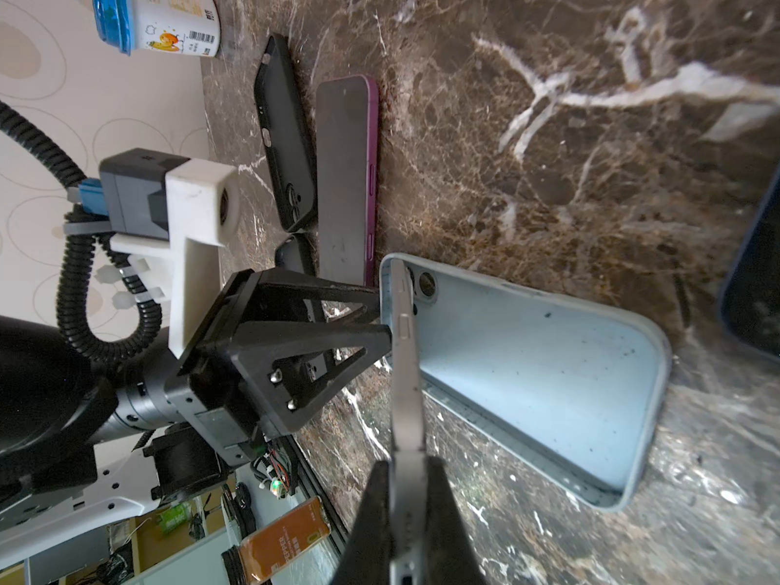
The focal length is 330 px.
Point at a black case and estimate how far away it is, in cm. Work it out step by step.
Location: (286, 136)
Endpoints: (266, 44), (306, 228)
Span in the image = sqrt((306 - 266)^2 + (228 - 44)^2) = 188 px
Physical span: about 15.8 cm
Depth = focal length * physical span / span in the image = 330 * 15.8 / 188 = 27.7 cm
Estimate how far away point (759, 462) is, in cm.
9.6
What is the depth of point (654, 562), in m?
0.12
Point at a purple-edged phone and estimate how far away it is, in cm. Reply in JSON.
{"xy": [347, 171], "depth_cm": 22.1}
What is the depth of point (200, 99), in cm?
56.0
